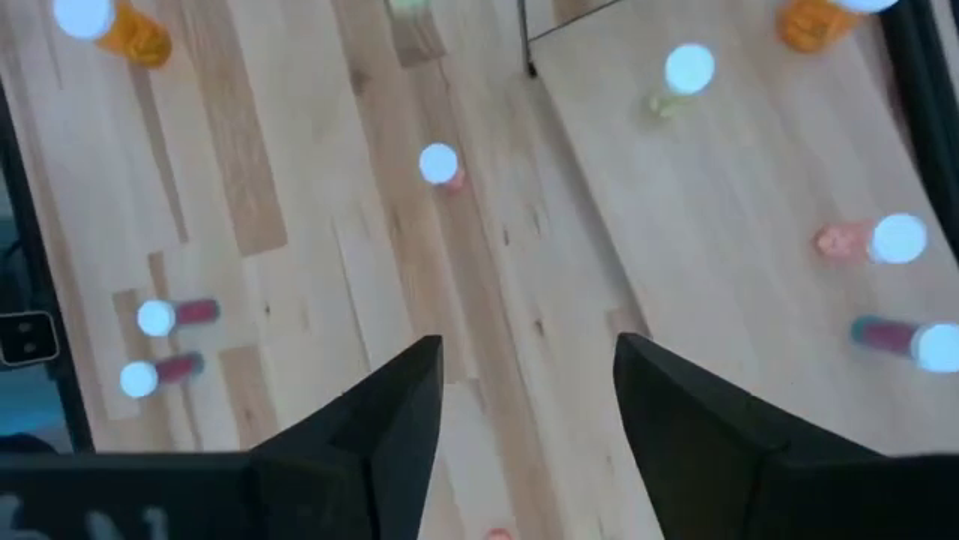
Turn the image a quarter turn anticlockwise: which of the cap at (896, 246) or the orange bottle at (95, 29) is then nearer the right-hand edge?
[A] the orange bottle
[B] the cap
B
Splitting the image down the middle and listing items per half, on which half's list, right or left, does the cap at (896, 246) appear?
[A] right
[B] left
A
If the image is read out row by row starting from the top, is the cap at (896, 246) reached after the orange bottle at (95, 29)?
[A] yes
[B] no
A
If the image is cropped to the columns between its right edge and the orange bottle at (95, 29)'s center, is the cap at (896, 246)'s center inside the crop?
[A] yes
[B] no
A
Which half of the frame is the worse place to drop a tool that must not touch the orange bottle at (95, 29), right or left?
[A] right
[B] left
B
